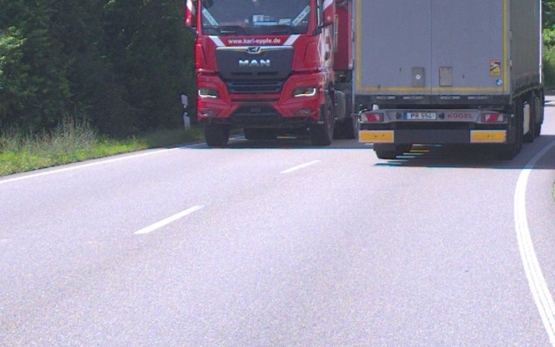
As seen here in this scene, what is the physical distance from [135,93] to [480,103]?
15478mm

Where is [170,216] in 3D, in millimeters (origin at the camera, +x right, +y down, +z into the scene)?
(-1135, 447, 22973)

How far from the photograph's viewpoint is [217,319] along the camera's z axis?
13.4 meters

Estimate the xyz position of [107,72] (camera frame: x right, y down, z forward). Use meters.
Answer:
(-3.61, -2.15, 46.16)

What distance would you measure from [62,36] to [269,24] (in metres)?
4.16

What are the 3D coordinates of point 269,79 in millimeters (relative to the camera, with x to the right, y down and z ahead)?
(-154, -1859, 43300)

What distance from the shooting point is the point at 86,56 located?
45.3 m

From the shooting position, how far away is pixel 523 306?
47.0 feet

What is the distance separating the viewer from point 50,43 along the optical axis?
43.7 meters

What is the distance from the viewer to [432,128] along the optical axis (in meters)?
34.7

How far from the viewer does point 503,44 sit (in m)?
33.3

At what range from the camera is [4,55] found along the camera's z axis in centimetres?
4209

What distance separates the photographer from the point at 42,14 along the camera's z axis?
43745 millimetres

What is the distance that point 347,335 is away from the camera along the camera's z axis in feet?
41.6
